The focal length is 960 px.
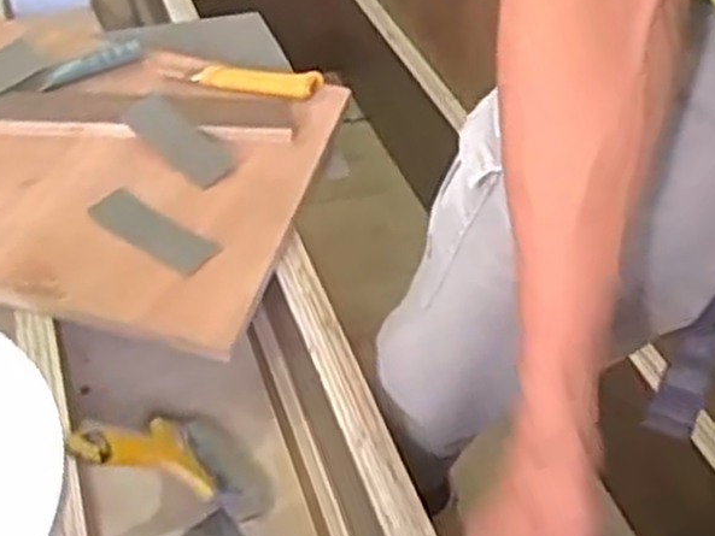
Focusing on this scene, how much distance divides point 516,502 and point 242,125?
64.0cm

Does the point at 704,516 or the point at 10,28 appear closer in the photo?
the point at 704,516

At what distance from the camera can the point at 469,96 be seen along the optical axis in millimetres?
1530

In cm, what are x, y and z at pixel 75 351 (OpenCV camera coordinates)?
(-30.3, 9.0, 101.5)

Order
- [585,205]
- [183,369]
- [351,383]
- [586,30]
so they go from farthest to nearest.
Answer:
[183,369], [351,383], [585,205], [586,30]

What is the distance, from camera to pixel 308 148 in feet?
3.328

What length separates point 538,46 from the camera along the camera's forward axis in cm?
37.8

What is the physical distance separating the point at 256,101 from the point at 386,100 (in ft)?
2.730

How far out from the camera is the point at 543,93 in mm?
385

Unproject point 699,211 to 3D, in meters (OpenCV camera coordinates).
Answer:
(0.175, -0.029, 0.504)

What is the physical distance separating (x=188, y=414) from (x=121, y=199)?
230 millimetres

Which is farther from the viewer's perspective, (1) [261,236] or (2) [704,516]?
(2) [704,516]

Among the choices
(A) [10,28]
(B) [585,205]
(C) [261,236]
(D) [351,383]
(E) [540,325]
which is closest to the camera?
(B) [585,205]

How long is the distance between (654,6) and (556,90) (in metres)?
0.047

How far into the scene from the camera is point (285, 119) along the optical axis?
104.5 cm

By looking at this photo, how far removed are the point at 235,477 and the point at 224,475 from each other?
1.5 cm

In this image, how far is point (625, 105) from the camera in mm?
385

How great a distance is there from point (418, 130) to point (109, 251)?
3.493 ft

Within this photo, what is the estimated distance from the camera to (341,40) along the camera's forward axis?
6.109ft

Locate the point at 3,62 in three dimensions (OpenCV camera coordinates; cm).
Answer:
(-39.1, -22.7, 102.6)

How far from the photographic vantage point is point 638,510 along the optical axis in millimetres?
1042

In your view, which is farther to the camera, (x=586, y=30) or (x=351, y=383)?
(x=351, y=383)

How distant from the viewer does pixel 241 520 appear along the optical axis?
2.902ft
